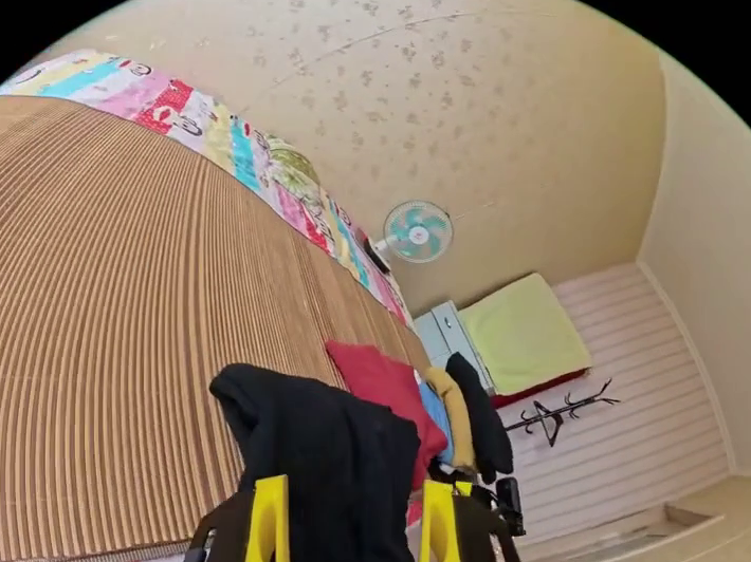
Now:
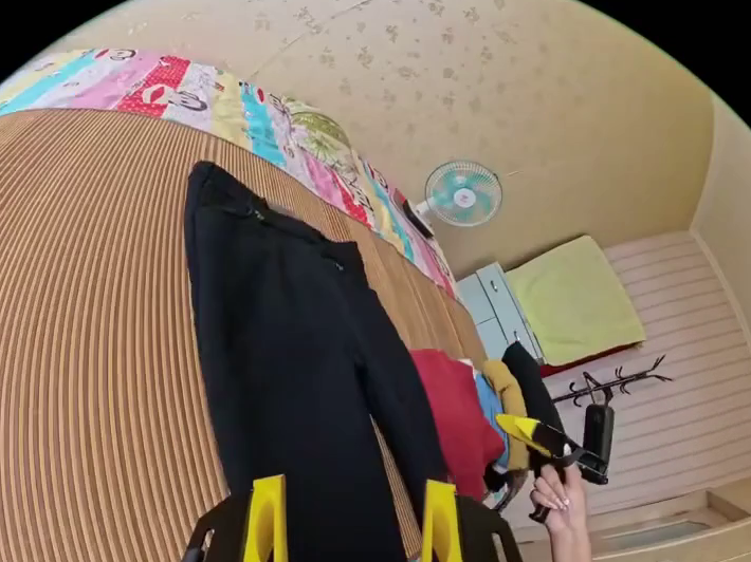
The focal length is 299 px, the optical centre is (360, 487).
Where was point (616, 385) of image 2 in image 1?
[565, 410]
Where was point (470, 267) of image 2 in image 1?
[425, 306]
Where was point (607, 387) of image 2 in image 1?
[557, 413]
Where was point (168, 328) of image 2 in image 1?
[150, 283]
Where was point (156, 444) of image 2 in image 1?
[124, 354]
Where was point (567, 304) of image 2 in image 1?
[516, 337]
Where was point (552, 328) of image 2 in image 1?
[503, 360]
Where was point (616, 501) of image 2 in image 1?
[575, 523]
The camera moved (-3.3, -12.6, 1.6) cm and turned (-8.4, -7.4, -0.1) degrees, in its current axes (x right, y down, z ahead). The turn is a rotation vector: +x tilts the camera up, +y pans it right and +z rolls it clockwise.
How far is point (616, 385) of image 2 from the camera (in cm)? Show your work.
Same point in image 1: (565, 410)
Lens distortion: too large to triangulate
Depth by eye ~ 171.4 cm
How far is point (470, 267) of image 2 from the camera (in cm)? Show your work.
Same point in image 1: (425, 306)
Lens distortion: too large to triangulate
Depth by eye ~ 191.3 cm
